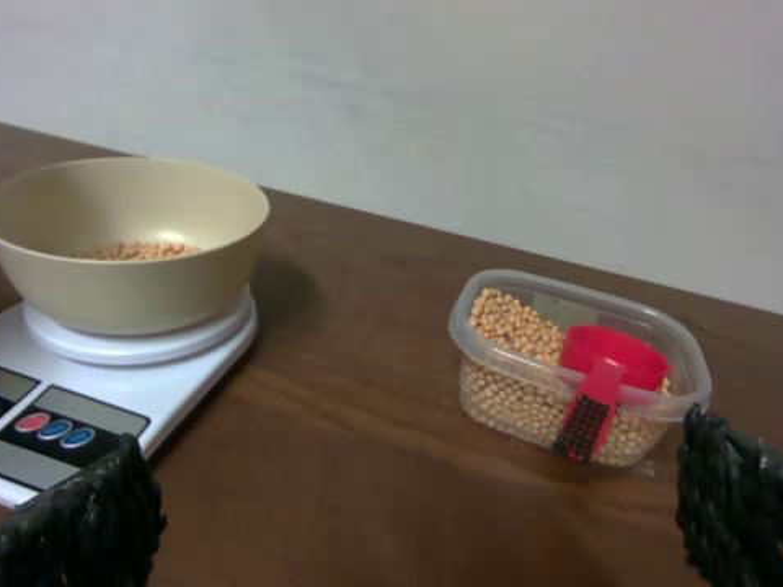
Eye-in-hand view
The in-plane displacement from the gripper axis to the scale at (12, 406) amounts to 0.211 m to the left and 0.103 m down.
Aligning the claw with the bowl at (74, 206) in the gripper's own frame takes 0.234 m to the left and 0.029 m down.
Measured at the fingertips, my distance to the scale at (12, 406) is 0.283 m.
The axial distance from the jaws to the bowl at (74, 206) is 0.290 m.
